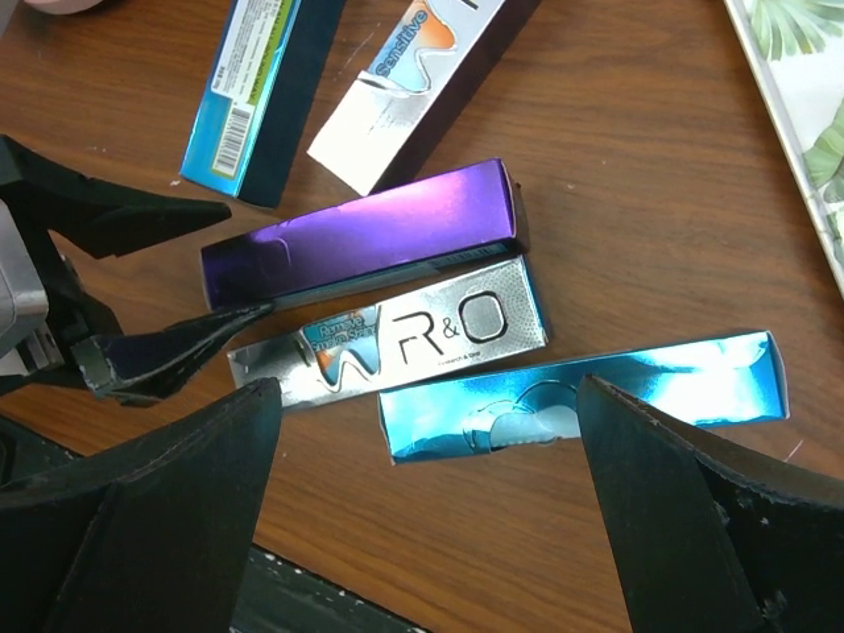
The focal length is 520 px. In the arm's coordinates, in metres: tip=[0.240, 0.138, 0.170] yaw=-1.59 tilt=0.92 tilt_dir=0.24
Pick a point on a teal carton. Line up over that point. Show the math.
Teal carton: pixel (551, 388)
Going straight down, the gripper lands at: (503, 360)
Gap right in the picture ≈ 0.025 m
Gap up in the picture ≈ -0.013 m
Picture right, in the arm's axes = (cos(yaw), sin(yaw)) = (cos(-1.59), sin(-1.59)) = (-0.019, -1.000)
Picture up, in the arm's axes = (-sin(yaw), cos(yaw)) = (1.000, -0.019)
Move = gap right · picture right + gap up · picture up = 0.025 · (-0.019, -1.000) + (-0.013) · (1.000, -0.019) = (-0.013, -0.025) m
New position = tip + move = (0.240, 0.138) + (-0.013, -0.025) = (0.227, 0.113) m
Length of the move = √((-0.013)² + (-0.025)²) = 0.028 m
Lined up to begin with (within 0.02 m)? 0.028 ≥ 0.02, so no
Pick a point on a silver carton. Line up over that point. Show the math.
Silver carton: pixel (396, 336)
Going straight down, the gripper lands at: (503, 360)
Gap right in the picture ≈ -0.058 m
Gap up in the picture ≈ 0.012 m
Picture right, in the arm's axes = (cos(yaw), sin(yaw)) = (cos(-1.59), sin(-1.59)) = (-0.019, -1.000)
Picture up, in the arm's axes = (-sin(yaw), cos(yaw)) = (1.000, -0.019)
Move = gap right · picture right + gap up · picture up = -0.058 · (-0.019, -1.000) + 0.012 · (1.000, -0.019) = (0.013, 0.058) m
New position = tip + move = (0.240, 0.138) + (0.013, 0.058) = (0.253, 0.196) m
Length of the move = √(0.013² + 0.058²) = 0.059 m
Lined up to begin with (within 0.02 m)? 0.059 ≥ 0.02, so no
